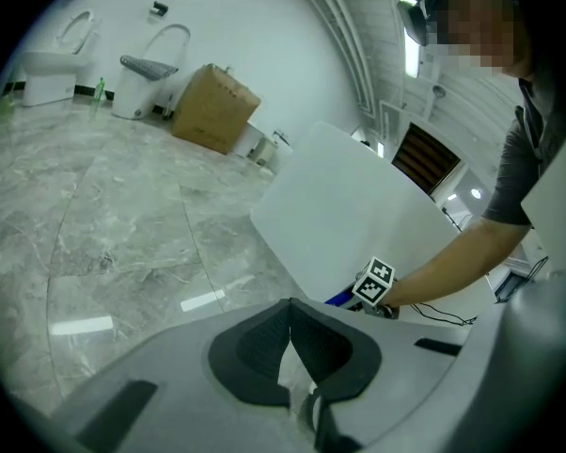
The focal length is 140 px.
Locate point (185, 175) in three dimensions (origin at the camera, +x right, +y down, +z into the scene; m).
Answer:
(-0.485, -0.254, 0.606)

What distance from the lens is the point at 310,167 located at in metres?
0.530

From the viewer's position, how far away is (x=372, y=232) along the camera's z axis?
41.5 centimetres

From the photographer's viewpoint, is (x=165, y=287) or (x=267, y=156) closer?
(x=165, y=287)

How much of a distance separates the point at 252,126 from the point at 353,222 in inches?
60.85

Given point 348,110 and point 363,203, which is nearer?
point 363,203

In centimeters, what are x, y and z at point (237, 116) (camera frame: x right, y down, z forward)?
(-40.1, -97.0, 103.6)

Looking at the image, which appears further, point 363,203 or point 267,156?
point 267,156

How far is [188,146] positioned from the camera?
88.5 centimetres

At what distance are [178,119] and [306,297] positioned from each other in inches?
58.40

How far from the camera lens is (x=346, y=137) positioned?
0.450 metres

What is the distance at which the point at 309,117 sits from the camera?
2.256 metres

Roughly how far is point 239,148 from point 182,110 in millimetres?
767

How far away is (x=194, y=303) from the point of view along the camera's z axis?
0.273 m

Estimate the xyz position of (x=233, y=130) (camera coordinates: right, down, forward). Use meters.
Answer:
(-0.450, -0.878, 1.117)

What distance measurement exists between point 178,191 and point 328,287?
0.704 m

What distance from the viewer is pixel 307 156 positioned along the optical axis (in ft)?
1.760

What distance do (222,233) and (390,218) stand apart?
1.898ft

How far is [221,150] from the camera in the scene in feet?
3.923

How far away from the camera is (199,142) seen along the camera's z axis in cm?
102.5

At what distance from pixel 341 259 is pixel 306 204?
9.53 inches

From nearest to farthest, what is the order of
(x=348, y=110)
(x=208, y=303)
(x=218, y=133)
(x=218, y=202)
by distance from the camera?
(x=208, y=303) → (x=218, y=202) → (x=218, y=133) → (x=348, y=110)

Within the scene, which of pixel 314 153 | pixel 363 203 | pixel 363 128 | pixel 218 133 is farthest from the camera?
pixel 363 128
